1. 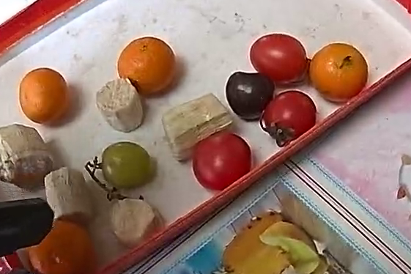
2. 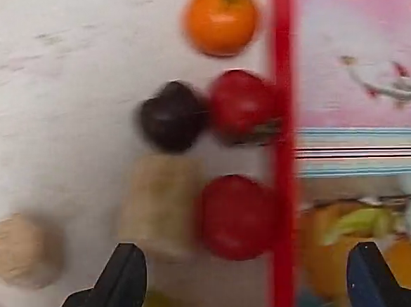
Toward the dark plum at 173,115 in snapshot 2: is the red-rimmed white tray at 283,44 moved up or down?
down
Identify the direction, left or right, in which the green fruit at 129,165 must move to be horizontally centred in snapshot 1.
right
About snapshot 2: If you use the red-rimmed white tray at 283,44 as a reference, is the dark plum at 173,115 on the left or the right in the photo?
left
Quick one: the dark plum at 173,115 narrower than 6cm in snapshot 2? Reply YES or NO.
YES
